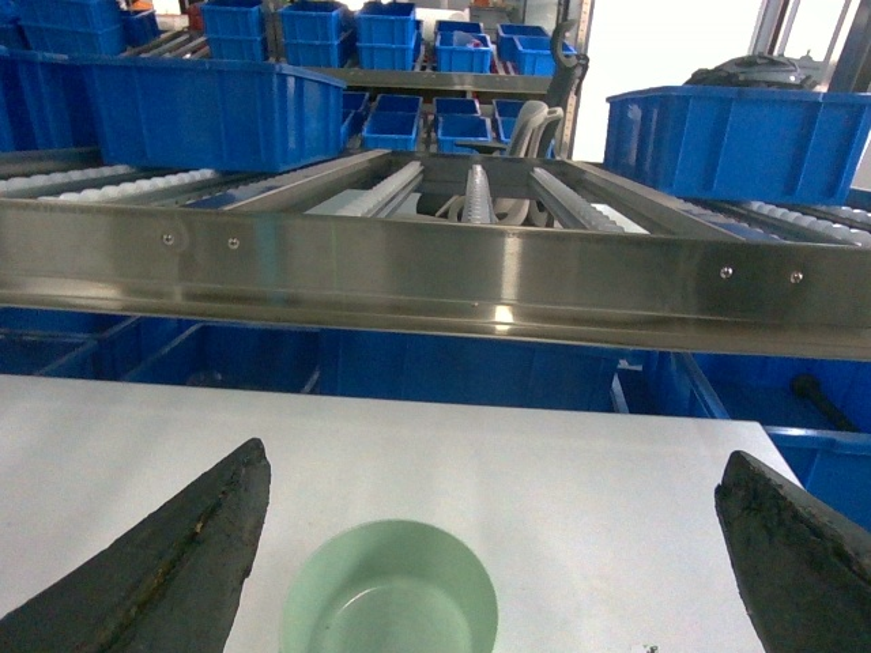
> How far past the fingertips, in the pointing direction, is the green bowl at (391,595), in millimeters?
144
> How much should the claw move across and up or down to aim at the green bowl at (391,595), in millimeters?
left 47 / down 251
